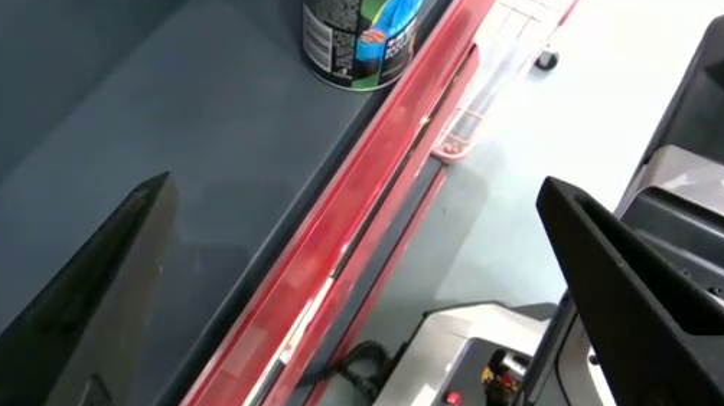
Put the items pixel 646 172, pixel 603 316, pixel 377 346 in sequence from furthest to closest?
pixel 377 346, pixel 646 172, pixel 603 316

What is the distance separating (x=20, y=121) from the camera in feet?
0.83

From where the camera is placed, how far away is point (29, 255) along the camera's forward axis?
221mm

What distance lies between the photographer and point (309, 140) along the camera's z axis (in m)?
0.26

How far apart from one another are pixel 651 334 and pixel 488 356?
960 millimetres

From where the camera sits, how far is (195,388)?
20.1 centimetres

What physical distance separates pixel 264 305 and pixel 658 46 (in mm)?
1883

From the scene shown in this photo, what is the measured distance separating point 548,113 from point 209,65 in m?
1.41

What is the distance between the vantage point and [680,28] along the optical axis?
5.678 feet

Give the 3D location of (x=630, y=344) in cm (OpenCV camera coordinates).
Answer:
(5.3, 2.8, 9.7)

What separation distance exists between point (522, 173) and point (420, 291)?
480 mm

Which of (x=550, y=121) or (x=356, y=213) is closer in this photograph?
(x=356, y=213)

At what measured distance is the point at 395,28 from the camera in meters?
0.25

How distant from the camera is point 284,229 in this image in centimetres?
23.9

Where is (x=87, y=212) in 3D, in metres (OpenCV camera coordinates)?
(-0.142, 0.005, 0.233)

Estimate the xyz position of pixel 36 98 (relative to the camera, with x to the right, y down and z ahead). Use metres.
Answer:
(-0.189, -0.061, 0.260)

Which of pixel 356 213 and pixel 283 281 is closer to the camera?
pixel 283 281

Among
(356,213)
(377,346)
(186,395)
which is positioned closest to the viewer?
(186,395)

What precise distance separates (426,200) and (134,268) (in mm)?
1171

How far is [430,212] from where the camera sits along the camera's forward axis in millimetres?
1310

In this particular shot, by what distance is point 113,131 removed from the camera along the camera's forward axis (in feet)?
0.84

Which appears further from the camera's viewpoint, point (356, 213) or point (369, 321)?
point (369, 321)

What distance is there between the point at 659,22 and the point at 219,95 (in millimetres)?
1924
